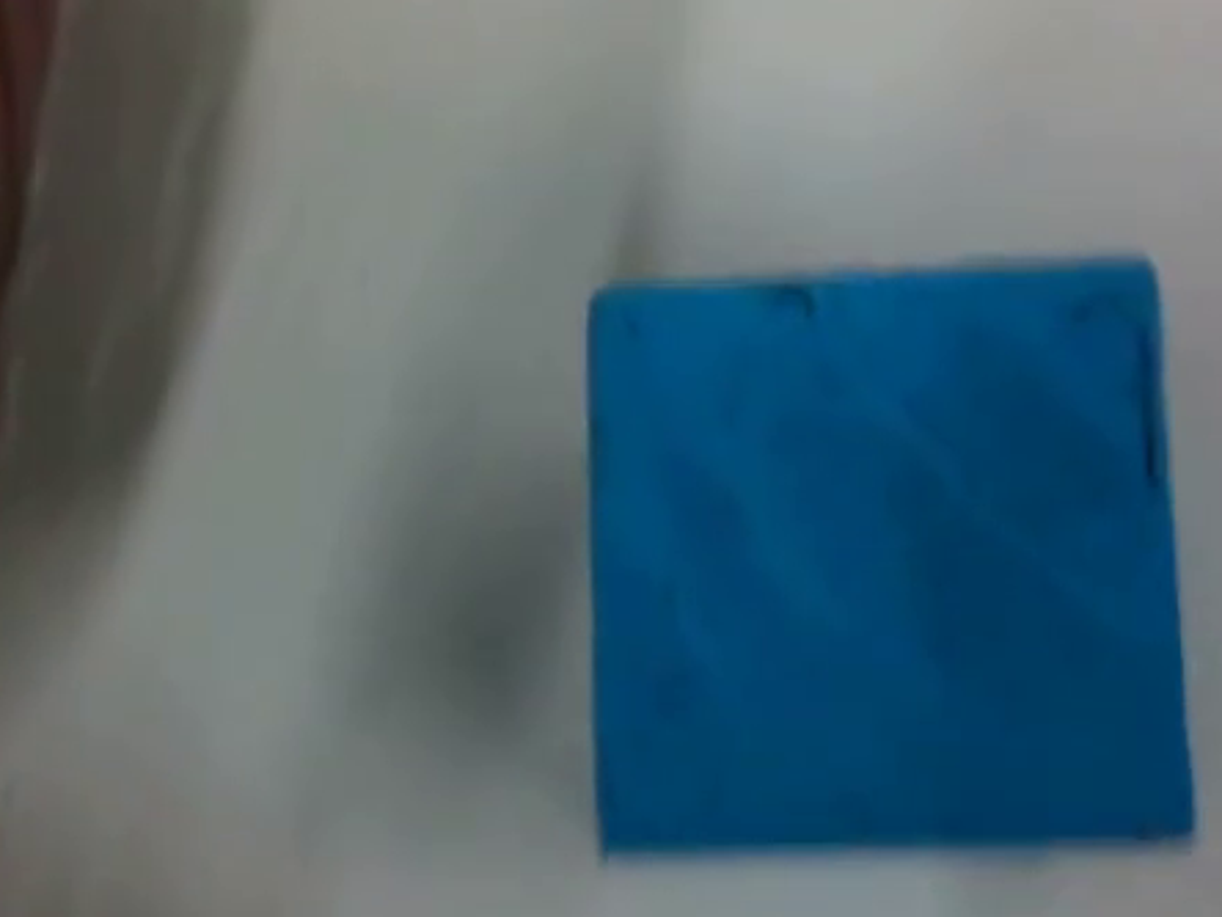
Query: The blue cube at (879, 508) — how wide is it in reality?
A. 0.047 metres B. 0.075 metres
Result: A.
Query: Depth reading at the blue cube at (879, 508)?
A. 0.281 metres B. 0.140 metres C. 0.563 metres
Result: B.
